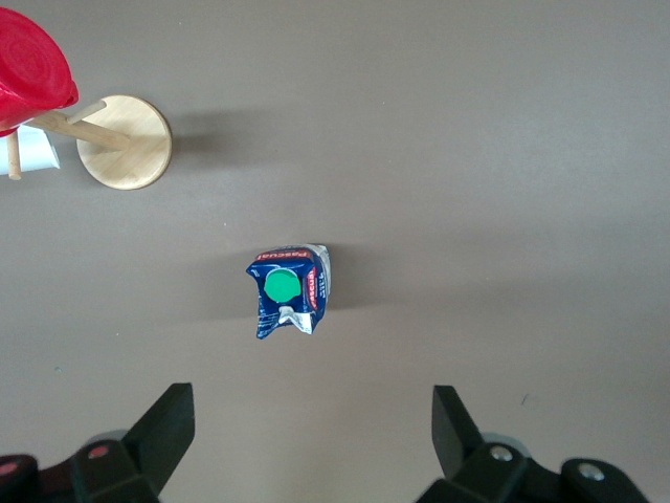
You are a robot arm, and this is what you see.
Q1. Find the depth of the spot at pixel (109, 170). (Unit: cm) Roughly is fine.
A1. About 55 cm.

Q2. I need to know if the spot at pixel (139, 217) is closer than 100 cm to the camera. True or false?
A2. true

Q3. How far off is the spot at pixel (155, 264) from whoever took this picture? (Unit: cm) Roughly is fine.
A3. The camera is 58 cm from the spot at pixel (155, 264).

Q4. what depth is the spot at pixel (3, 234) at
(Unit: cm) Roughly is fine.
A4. I'd say 57 cm.

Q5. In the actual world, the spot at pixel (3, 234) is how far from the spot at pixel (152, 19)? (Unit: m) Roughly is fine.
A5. About 0.37 m.

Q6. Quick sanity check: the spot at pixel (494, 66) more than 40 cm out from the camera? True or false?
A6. true

